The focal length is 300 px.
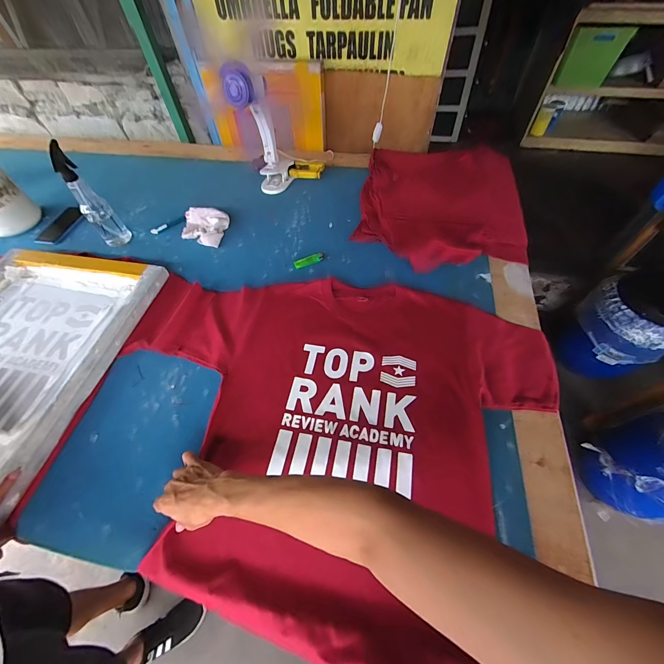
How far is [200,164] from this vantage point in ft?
3.38

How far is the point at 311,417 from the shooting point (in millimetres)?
557

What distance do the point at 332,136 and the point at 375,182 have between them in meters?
0.35

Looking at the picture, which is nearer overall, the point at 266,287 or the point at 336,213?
the point at 266,287

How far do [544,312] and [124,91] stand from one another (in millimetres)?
2178

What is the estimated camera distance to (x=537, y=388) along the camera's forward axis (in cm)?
55.8

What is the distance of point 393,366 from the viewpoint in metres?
0.60

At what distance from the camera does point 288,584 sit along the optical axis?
410mm

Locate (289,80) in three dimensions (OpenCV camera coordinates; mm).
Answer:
(-135, -796, 944)

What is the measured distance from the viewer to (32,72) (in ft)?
3.82

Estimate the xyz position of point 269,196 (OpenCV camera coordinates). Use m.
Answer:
(-0.195, -0.425, 0.938)

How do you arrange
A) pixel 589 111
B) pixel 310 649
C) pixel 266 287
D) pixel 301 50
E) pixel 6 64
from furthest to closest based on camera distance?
pixel 589 111, pixel 6 64, pixel 301 50, pixel 266 287, pixel 310 649

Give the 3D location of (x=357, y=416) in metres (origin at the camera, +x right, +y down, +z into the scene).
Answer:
(0.048, 0.156, 0.552)

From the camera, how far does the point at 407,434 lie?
1.735 ft

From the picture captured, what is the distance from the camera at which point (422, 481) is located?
0.49 m

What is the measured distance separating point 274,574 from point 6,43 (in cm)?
198.7

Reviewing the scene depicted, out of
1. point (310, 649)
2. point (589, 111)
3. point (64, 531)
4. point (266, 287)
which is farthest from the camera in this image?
point (589, 111)

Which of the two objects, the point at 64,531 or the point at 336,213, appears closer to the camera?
the point at 64,531

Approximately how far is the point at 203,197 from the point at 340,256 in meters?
0.52

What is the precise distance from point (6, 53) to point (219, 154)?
90.1 cm

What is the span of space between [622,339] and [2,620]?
1903 millimetres

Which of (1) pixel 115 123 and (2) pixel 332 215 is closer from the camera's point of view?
(2) pixel 332 215

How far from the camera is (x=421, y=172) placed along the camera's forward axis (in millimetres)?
896
